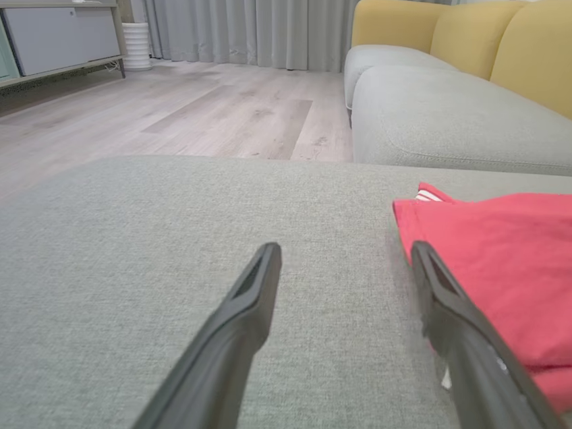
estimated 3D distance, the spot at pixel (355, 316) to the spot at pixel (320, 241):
0.07 metres.
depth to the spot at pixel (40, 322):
0.20 metres.
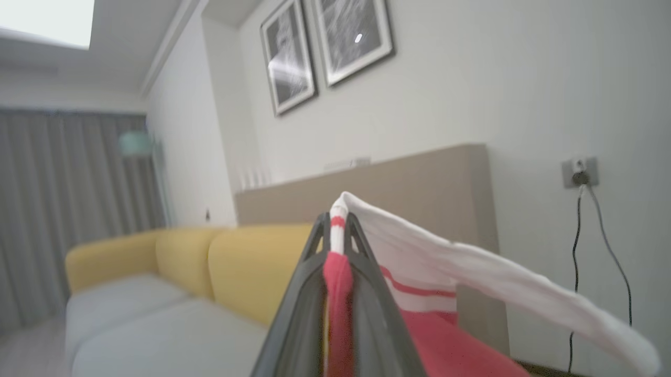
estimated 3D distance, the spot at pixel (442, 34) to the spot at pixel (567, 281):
0.98 metres.
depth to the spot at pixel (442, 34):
0.96 metres.
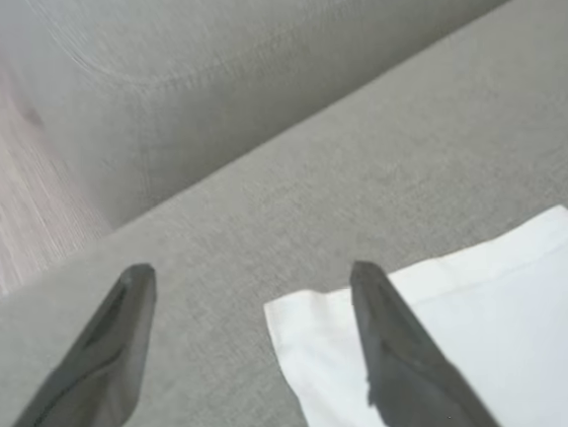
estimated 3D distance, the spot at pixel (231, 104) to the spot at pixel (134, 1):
0.11 metres.
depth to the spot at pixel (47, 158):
0.73 metres.
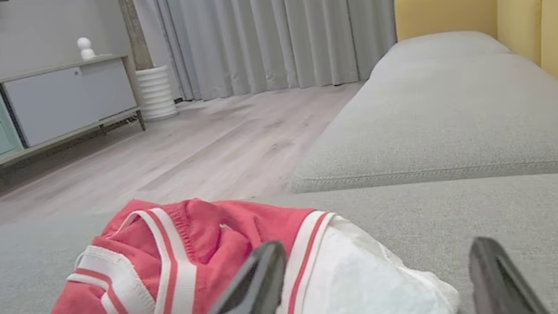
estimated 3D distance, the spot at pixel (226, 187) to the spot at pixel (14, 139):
1.20 metres.
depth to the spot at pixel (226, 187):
1.80 metres.
